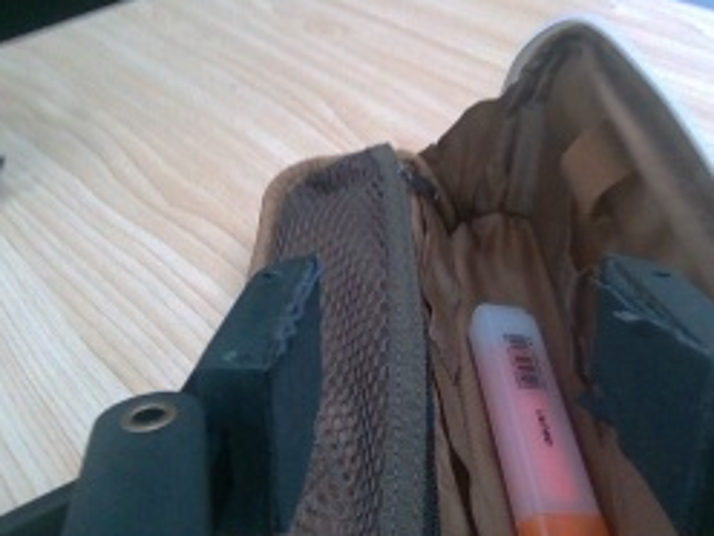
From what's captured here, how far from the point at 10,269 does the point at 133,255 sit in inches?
2.14

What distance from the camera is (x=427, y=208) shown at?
24.7cm

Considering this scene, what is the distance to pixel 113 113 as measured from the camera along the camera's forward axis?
15.06 inches

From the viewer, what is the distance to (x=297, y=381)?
0.08 metres

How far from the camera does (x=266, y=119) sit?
0.36 m

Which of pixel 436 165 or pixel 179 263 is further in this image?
pixel 179 263

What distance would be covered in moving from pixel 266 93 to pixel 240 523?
0.34m

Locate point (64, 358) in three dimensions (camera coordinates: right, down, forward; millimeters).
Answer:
(-111, 35, 248)

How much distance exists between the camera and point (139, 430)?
0.216 ft

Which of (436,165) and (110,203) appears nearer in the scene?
(436,165)

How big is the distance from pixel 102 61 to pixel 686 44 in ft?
1.28

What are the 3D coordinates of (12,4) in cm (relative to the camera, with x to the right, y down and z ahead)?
(-27.3, -21.0, 51.8)

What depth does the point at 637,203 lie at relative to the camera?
0.498 ft

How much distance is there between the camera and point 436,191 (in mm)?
253

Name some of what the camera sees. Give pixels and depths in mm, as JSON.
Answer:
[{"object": "orange highlighter", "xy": [545, 485], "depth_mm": 177}]

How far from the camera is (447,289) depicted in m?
0.24

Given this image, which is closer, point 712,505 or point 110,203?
point 712,505
